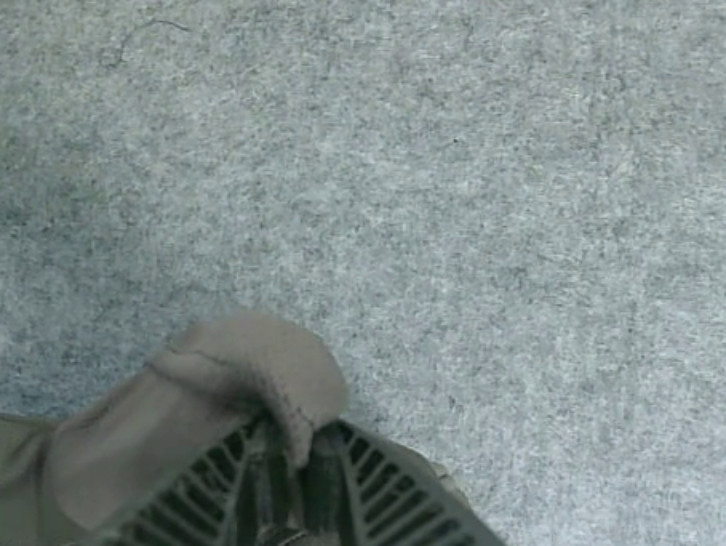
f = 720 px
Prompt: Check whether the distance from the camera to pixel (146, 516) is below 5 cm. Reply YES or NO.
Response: NO.

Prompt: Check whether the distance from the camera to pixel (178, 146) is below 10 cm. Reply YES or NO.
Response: NO.

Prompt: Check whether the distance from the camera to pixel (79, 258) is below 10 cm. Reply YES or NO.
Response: NO.

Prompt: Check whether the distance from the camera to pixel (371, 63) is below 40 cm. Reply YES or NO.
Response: YES.

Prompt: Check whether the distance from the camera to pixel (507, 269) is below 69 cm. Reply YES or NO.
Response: YES.

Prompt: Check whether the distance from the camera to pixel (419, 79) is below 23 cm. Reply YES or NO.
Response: NO.

